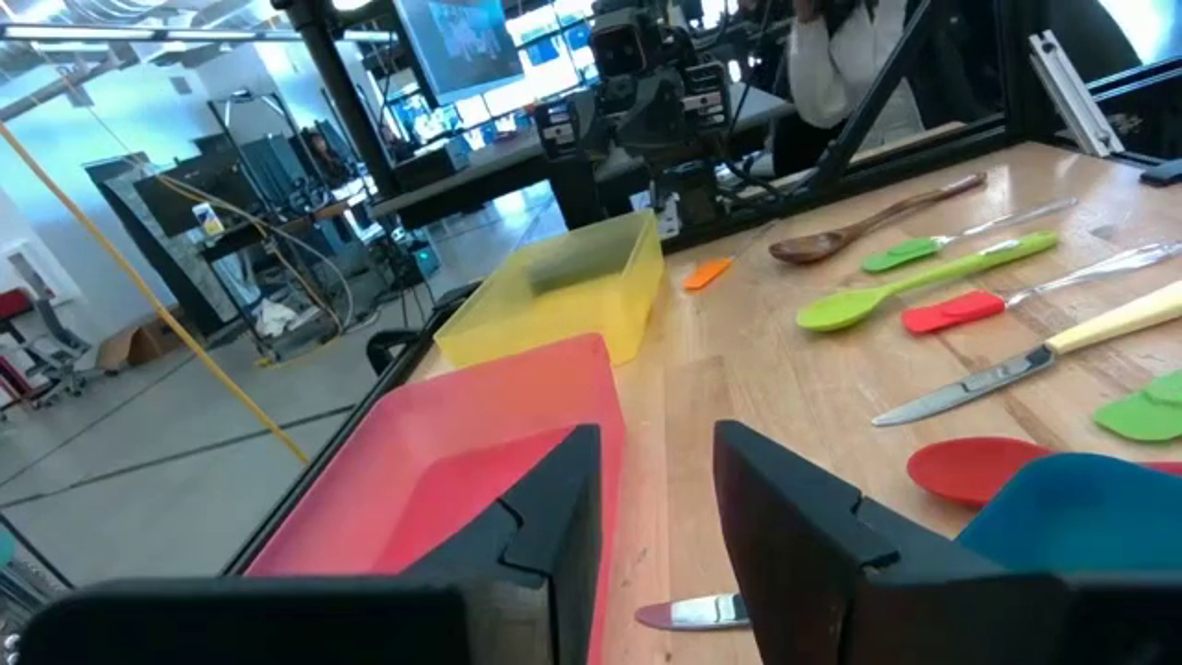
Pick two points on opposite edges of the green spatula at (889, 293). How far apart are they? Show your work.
True span ≈ 20.0 cm
Endpoints: (798, 324), (1057, 238)
Apparent span = √((1057 − 798)² + (324 − 238)²) = 273 px
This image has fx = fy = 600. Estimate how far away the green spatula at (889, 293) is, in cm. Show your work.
Distance = focal length × true span ÷ apparent span = 600 × 20.0 ÷ 273 = 44.0 cm
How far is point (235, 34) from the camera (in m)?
4.719
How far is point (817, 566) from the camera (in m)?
0.066
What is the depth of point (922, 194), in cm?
59.8
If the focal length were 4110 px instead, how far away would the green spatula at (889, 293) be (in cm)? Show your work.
Distance = focal length × true span ÷ apparent span = 4110 × 20.0 ÷ 273 = 301.1 cm
